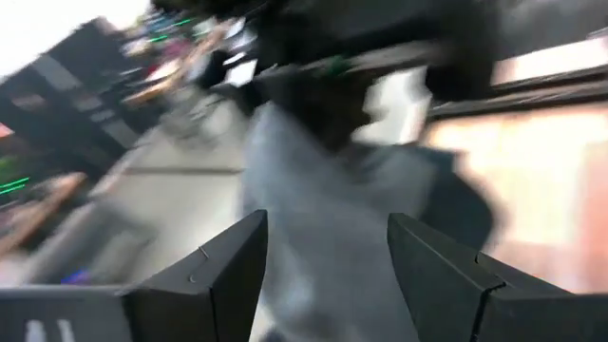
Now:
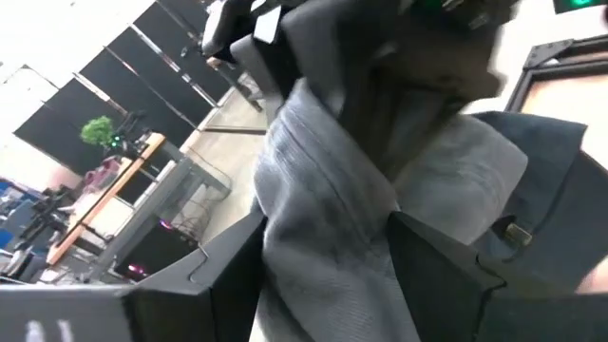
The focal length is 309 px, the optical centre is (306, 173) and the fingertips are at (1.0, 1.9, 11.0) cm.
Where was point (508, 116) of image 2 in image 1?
[415, 146]
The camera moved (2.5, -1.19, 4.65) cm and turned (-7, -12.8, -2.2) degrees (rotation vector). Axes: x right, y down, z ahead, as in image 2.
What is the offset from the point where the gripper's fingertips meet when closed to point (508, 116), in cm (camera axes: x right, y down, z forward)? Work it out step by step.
Match in image 1: (415, 146)
Lens distortion: small
Without the rotation = (415, 146) rotated by (7, 12.8, 2.2) degrees = (506, 108)
Disparity in y = 108 - 116 = -8 px, too small to triangulate
Depth ~ 28.5 cm
Right of the camera ~ 18.9 cm
Down from the camera ~ -5.4 cm
Offset = (right, down, depth) - fingertips = (18.9, -5.4, 28.5) - (1.0, 1.9, 11.0) = (17.9, -7.3, 17.5) cm
Would the fingertips close on that exact spot? no
